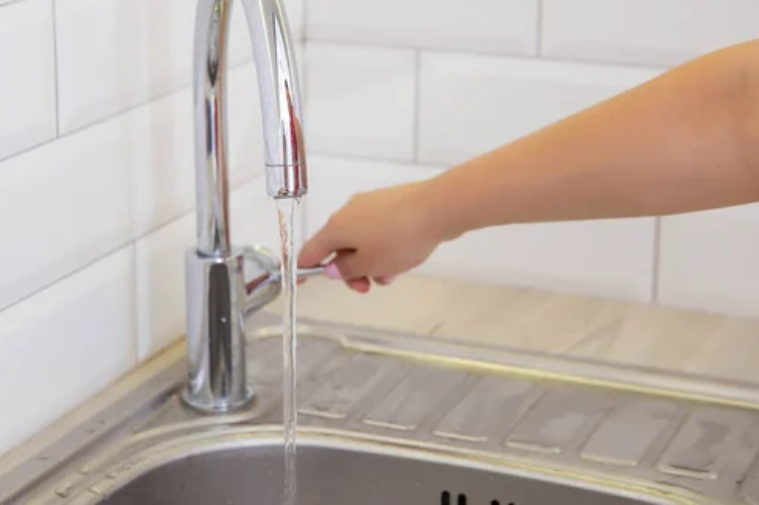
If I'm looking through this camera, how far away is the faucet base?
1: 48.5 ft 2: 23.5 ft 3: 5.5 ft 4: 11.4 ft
3: 5.5 ft
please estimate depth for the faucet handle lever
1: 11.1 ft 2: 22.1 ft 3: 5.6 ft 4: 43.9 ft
3: 5.6 ft
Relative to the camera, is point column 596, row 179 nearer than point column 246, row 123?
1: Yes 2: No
1: Yes
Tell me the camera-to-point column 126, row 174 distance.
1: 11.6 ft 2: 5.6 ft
2: 5.6 ft
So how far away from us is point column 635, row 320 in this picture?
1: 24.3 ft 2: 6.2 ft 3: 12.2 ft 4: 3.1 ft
2: 6.2 ft
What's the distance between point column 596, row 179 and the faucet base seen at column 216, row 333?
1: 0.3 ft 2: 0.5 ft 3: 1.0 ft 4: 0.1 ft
3: 1.0 ft
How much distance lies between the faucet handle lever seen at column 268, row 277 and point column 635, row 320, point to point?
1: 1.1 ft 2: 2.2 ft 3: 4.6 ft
1: 1.1 ft
